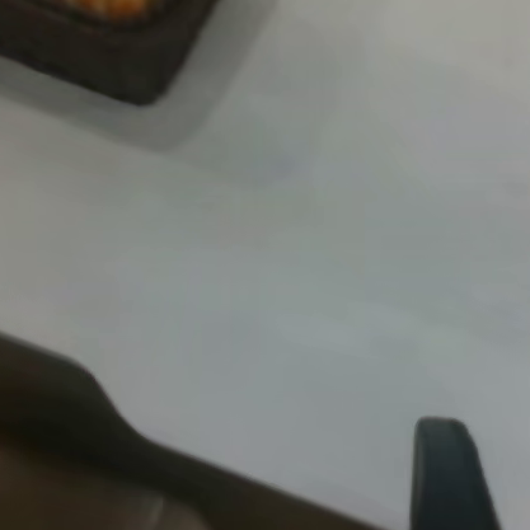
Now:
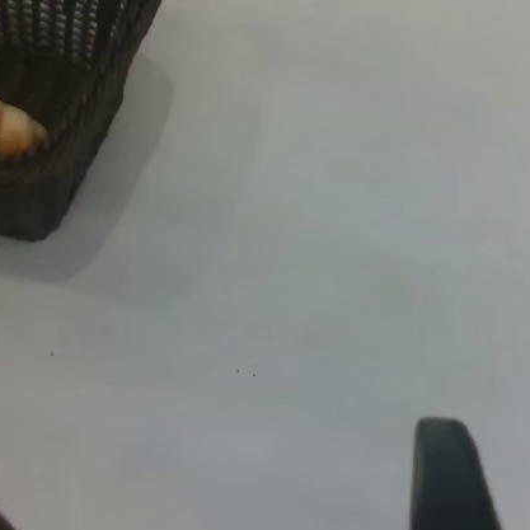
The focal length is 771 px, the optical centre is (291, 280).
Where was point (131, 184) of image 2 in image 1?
[245, 51]
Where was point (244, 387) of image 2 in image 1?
[342, 281]
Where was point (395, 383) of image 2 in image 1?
[502, 294]
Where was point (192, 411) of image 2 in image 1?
[287, 300]
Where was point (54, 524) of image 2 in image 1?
[146, 394]
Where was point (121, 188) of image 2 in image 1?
[234, 55]
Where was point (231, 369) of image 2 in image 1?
[331, 261]
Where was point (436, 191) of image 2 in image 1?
out of view
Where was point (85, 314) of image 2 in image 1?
[189, 189]
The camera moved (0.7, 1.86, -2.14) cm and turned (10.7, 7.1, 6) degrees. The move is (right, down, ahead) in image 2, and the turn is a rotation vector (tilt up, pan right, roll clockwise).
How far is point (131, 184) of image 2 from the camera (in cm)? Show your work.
Same point in image 1: (245, 51)
Lens distortion: small
Corrected for the turn = (245, 51) rotated by (-10.7, -7.1, -6) degrees = (135, 209)
Shift in y = 209 − 184 = 25 px
Pixels from centre = 209 − 280 = -71 px
Depth = (focal length × move down − pixels from centre × move ahead) ÷ shift = (771 × 1.86 − (-71) × (-2.14)) ÷ 25 = (1434.06 − 151.94) ÷ 25 = 1282.12 ÷ 25 = 51.3 cm
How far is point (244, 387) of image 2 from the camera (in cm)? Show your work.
Same point in image 1: (342, 281)
Lens distortion: small
Corrected for the turn = (342, 281) rotated by (-10.7, -7.1, -6) degrees = (254, 426)
Shift in y = 426 − 387 = 39 px
Pixels from centre = 426 − 280 = 146 px
Depth = (focal length × move down − pixels from centre × move ahead) ÷ shift = (771 × 1.86 − 146 × (-2.14)) ÷ 39 = (1434.06 − (-312.44)) ÷ 39 = 1746.5 ÷ 39 = 44.8 cm
